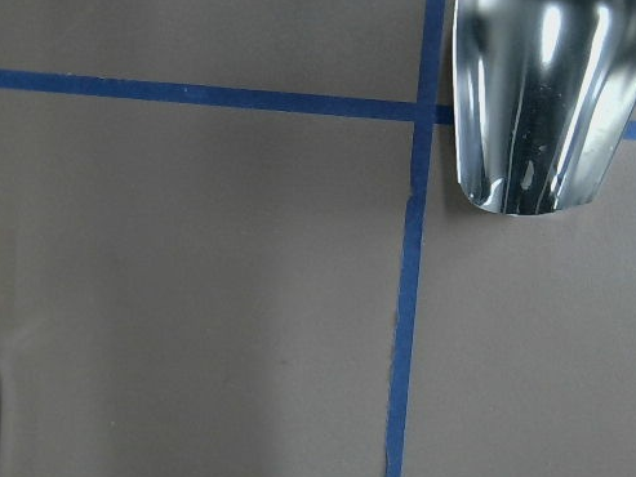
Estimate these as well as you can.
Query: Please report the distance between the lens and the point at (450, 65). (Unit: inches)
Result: approx. 12.4 inches
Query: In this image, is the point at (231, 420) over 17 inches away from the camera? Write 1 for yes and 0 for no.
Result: 0
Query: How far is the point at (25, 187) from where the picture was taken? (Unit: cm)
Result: approx. 32.2 centimeters
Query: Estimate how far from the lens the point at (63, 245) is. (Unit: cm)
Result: approx. 32.3 centimeters
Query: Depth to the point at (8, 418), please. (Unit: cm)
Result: approx. 32.9 centimeters
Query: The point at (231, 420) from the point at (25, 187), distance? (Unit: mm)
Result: approx. 168 millimeters
